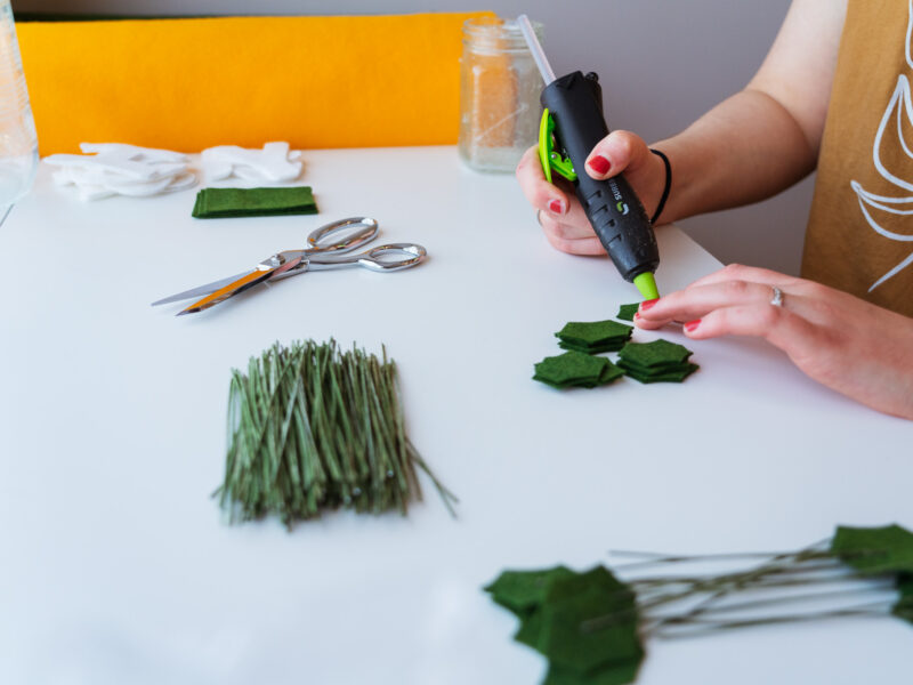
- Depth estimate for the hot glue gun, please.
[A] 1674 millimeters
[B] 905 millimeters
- B
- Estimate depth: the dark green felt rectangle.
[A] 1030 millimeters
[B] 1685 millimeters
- A
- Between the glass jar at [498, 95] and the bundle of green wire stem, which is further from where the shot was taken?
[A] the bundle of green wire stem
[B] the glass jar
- B
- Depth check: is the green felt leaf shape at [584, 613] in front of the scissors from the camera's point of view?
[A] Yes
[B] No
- A
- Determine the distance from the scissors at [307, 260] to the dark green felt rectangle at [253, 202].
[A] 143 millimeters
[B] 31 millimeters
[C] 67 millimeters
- A
